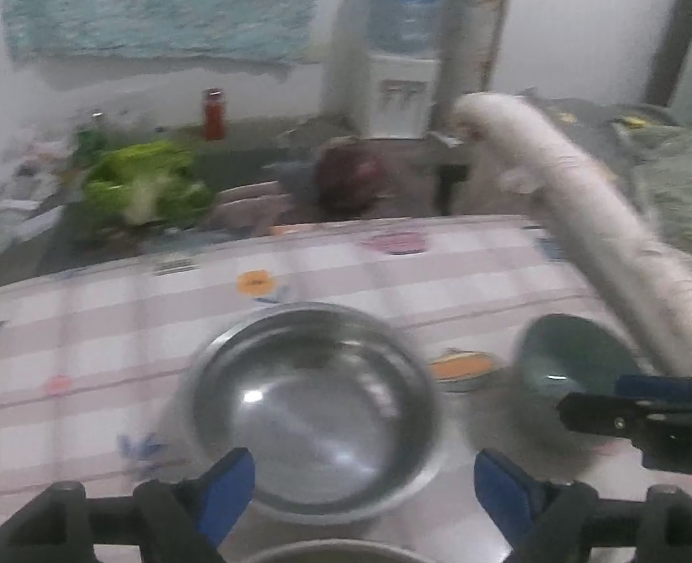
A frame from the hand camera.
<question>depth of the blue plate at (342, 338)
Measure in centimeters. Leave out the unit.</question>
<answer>Not found</answer>
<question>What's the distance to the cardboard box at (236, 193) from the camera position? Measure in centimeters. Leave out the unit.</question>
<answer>Not found</answer>
